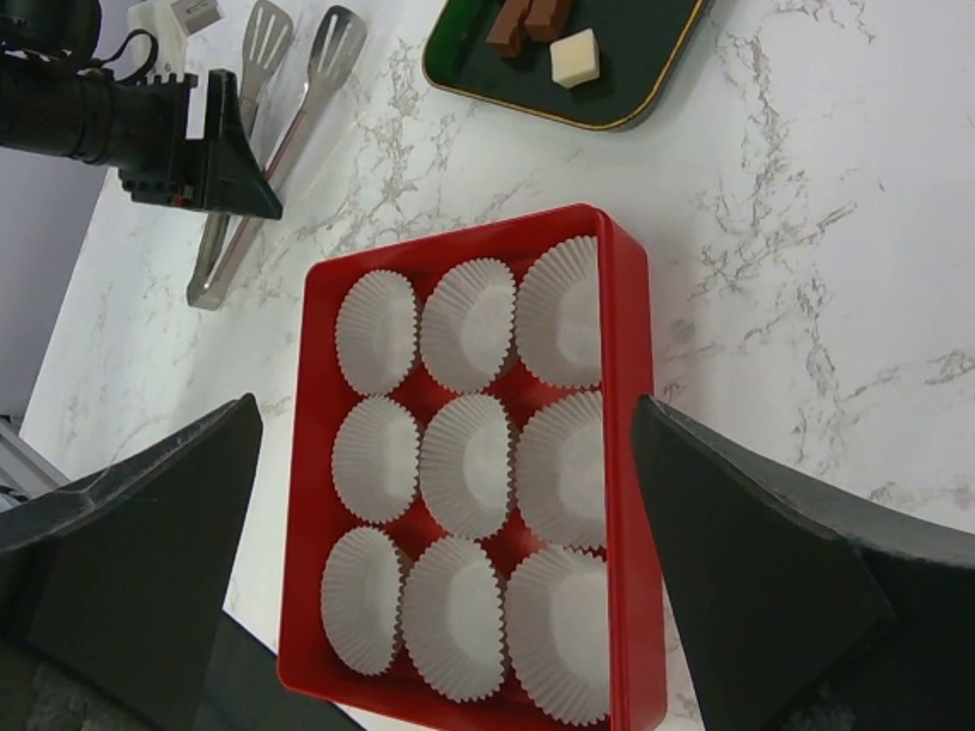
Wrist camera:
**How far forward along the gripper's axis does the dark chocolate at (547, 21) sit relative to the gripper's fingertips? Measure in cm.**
33.0

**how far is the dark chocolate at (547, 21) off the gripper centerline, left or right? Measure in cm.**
6.5 right

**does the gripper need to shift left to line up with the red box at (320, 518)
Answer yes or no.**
Yes

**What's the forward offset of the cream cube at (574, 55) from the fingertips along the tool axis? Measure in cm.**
29.6

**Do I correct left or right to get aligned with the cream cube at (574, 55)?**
right

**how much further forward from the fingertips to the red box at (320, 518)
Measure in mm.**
93

